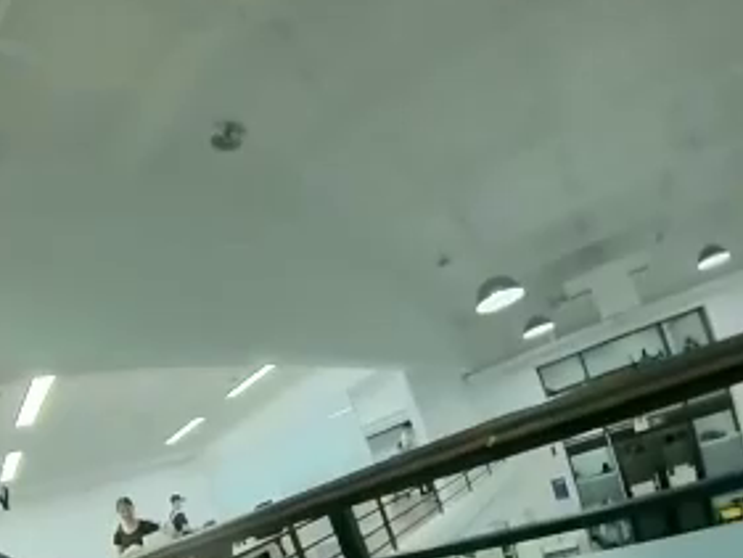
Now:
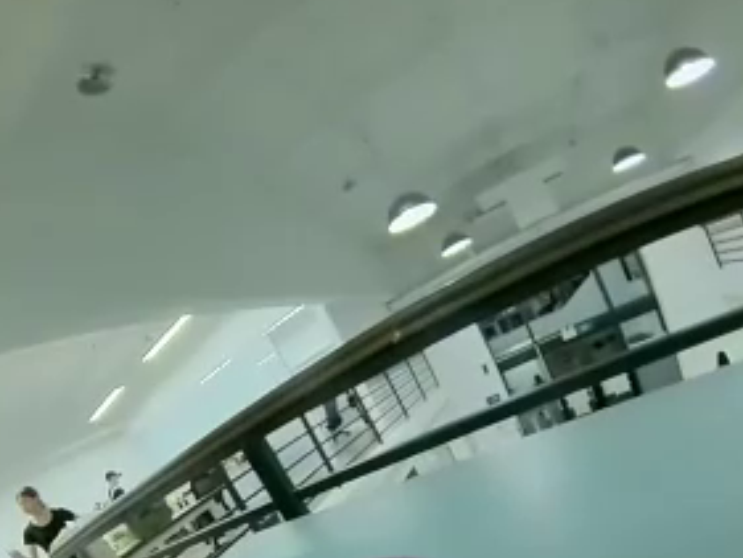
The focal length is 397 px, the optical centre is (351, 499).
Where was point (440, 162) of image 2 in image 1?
[531, 246]
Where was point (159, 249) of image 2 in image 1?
[261, 301]
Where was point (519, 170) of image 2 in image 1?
[606, 260]
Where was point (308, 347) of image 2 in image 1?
[382, 407]
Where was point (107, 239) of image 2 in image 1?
[215, 284]
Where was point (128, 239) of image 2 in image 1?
[234, 287]
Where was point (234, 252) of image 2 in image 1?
[328, 312]
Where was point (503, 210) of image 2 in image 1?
[588, 298]
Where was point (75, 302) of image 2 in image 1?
[178, 338]
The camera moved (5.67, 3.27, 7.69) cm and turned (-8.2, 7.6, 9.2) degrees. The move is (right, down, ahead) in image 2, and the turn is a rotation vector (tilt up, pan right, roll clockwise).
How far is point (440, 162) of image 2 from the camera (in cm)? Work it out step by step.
Match in image 1: (531, 246)
Lens distortion: too large to triangulate
Estimated depth ~ 381.3 cm
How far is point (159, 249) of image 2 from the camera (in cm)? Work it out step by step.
Match in image 1: (261, 301)
Lens distortion: too large to triangulate
Estimated depth ~ 252.5 cm
